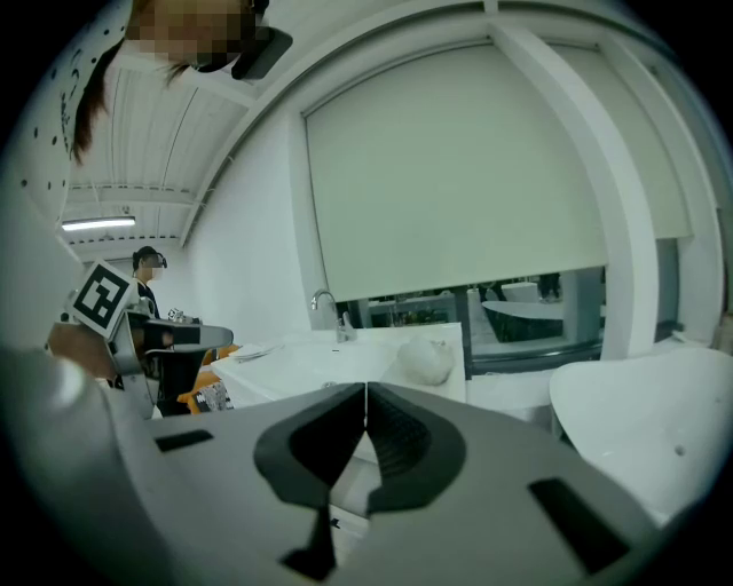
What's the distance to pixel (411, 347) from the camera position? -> 17.0 inches.
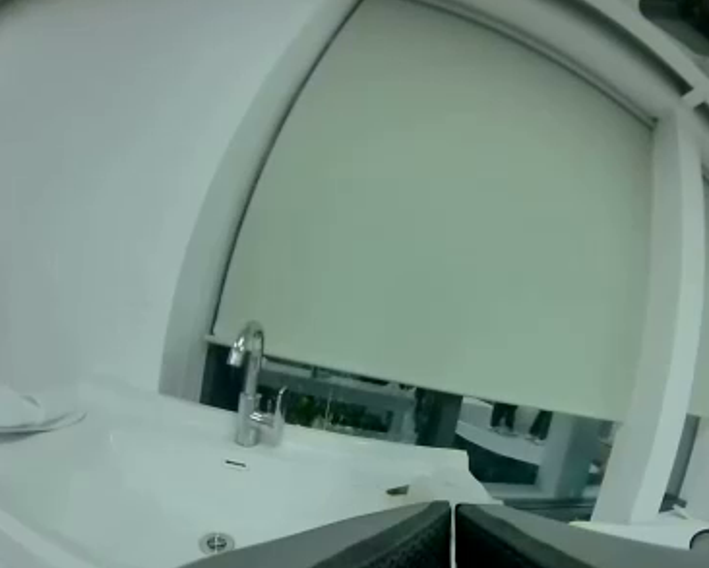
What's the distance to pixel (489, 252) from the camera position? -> 34.7 inches.
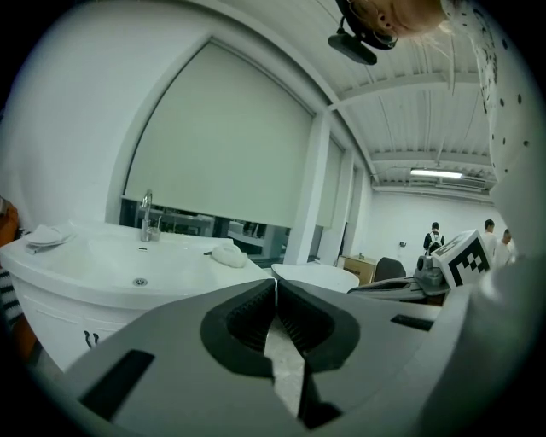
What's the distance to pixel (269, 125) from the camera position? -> 35.9 inches.
